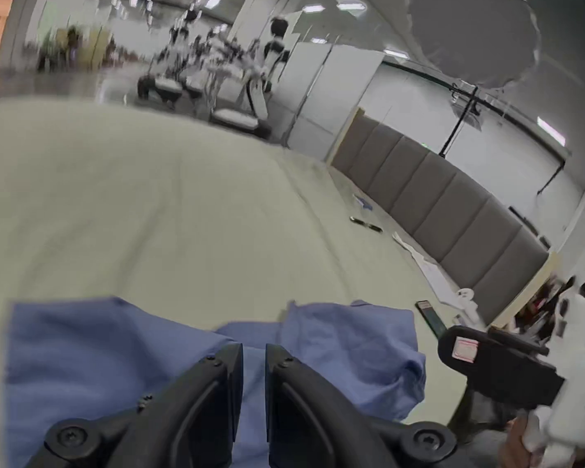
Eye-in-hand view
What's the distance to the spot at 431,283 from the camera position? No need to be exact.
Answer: I'd estimate 60cm.
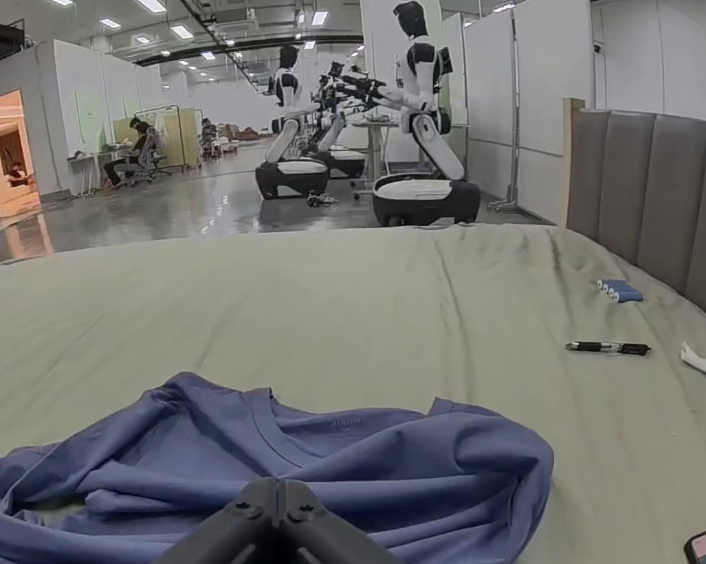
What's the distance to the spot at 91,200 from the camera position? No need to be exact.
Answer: I'd estimate 524cm.
